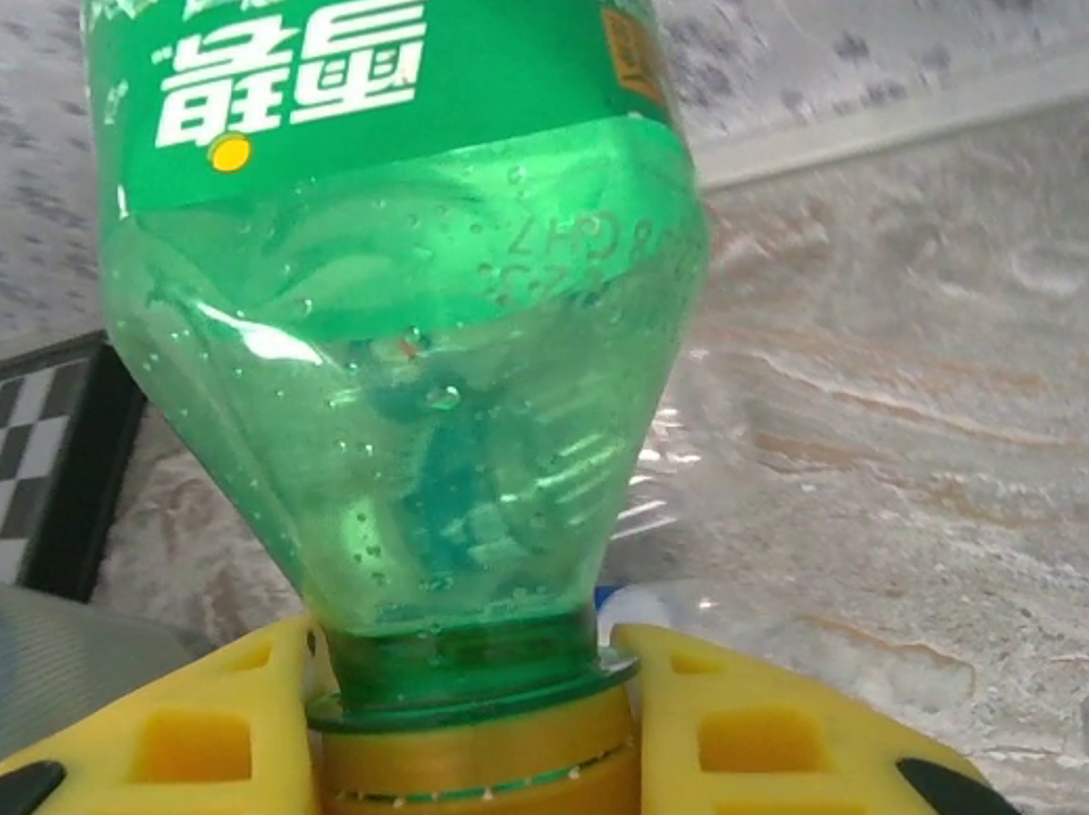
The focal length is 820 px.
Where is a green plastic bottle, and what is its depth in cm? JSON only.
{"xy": [404, 223], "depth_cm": 6.3}
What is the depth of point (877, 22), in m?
0.300
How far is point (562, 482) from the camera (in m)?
0.067
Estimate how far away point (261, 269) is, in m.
0.063
